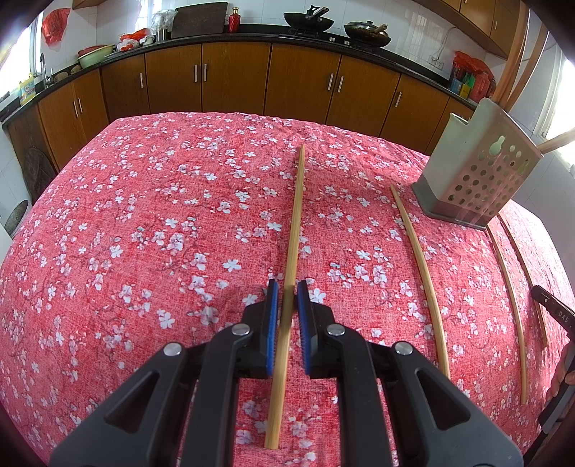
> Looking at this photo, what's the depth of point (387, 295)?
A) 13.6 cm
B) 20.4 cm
A)
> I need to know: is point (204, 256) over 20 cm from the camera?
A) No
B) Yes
A)
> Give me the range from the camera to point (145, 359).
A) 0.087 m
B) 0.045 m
A)
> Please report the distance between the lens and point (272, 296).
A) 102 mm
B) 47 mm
A)
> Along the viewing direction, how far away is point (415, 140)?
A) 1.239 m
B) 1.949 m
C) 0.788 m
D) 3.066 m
A)
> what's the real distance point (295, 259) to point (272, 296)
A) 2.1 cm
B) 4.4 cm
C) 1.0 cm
B)
